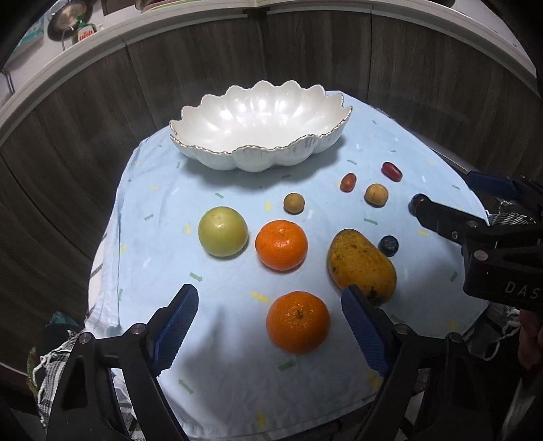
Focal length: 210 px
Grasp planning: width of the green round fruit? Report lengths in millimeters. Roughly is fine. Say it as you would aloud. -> forty-five millimetres
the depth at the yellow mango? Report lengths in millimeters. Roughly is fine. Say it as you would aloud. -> one hundred fifty-five millimetres
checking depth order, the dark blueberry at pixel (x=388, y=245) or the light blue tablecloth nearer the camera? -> the light blue tablecloth
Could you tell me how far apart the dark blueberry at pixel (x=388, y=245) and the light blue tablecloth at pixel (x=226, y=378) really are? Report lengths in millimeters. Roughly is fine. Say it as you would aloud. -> one hundred eighty-nine millimetres
